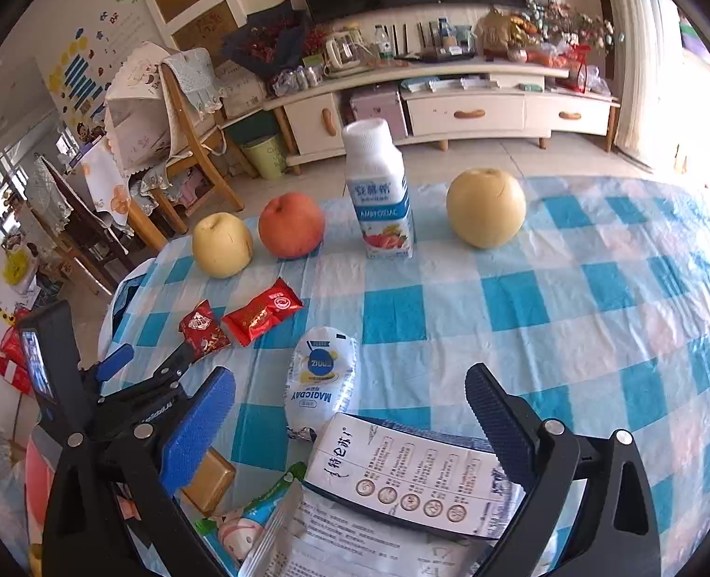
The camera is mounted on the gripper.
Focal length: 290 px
How far off is the spot at (461, 132) from whoever took this picture in cm? A rough figure will do. -> 110
How far from the camera would you say the spot at (573, 181) is in cm? A rough figure will do. -> 29
what is the distance from camera to the spot at (194, 147) minus the distance to the spot at (346, 302)
In cm, please. A rough figure will do. -> 78
the spot at (564, 279) or the spot at (507, 168) nearer to camera -> spot at (564, 279)
